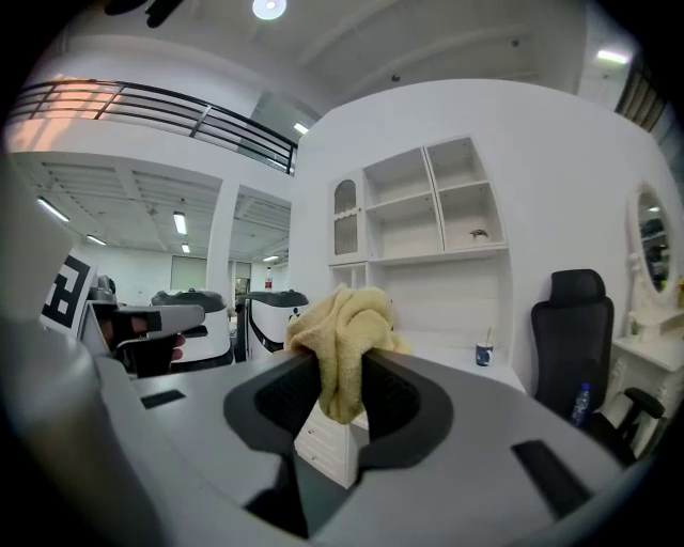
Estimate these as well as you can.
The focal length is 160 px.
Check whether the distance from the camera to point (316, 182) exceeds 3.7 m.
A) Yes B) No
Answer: B
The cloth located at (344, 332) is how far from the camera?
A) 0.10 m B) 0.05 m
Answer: A
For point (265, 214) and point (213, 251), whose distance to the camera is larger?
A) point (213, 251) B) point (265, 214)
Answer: B
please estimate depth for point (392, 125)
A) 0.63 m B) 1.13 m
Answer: B
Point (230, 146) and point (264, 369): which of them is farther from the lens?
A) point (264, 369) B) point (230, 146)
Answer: B
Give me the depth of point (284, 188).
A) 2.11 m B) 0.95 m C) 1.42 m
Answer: A
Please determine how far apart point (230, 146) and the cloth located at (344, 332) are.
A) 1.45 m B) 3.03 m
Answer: B
